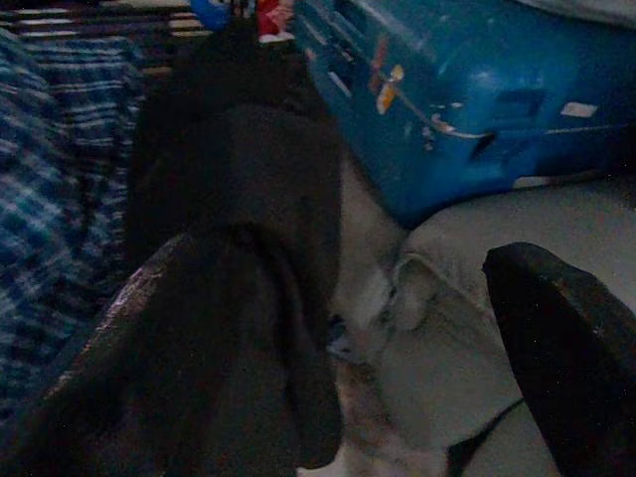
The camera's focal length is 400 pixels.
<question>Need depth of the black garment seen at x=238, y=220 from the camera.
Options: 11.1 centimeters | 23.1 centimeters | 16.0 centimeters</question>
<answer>11.1 centimeters</answer>
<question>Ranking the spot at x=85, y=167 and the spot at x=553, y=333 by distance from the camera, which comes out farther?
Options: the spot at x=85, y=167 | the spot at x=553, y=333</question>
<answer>the spot at x=85, y=167</answer>
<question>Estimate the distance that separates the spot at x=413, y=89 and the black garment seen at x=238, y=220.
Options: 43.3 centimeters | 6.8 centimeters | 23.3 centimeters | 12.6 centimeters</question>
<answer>43.3 centimeters</answer>
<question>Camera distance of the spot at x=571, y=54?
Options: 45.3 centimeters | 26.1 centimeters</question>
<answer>45.3 centimeters</answer>
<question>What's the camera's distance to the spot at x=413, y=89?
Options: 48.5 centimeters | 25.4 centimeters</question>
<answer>48.5 centimeters</answer>
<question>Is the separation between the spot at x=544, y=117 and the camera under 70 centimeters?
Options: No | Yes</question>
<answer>Yes</answer>
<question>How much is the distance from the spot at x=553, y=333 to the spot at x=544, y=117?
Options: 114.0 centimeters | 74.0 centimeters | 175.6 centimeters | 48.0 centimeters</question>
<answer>48.0 centimeters</answer>
